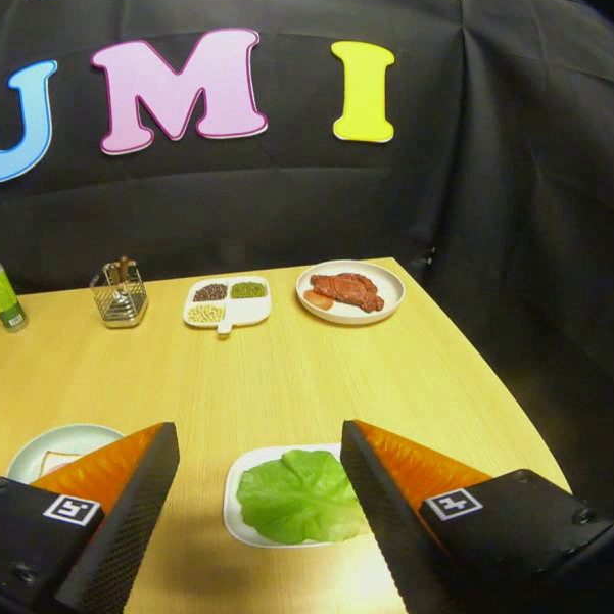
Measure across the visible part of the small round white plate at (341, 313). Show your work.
Real size ≈ 20.9 cm
Edge pixels: (295, 287), (404, 296)
Size in pixels = √((404 - 295)² + (296 - 287)²) = 109 px
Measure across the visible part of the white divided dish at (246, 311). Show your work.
Real size ≈ 16.3 cm
Edge pixels: (182, 308), (270, 302)
Size in pixels = √((270 - 182)² + (308 - 302)²) = 88 px
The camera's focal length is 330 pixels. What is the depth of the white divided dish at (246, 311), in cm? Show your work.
Distance from the camera = focal length × real size / size in pixels = 330 × 16.3 / 88 = 61.1 cm
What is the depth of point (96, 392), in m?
0.44
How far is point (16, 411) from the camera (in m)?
0.39
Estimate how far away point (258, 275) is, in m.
0.74
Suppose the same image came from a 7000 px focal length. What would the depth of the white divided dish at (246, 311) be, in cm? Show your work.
Distance from the camera = focal length × real size / size in pixels = 7000 × 16.3 / 88 = 1296.6 cm
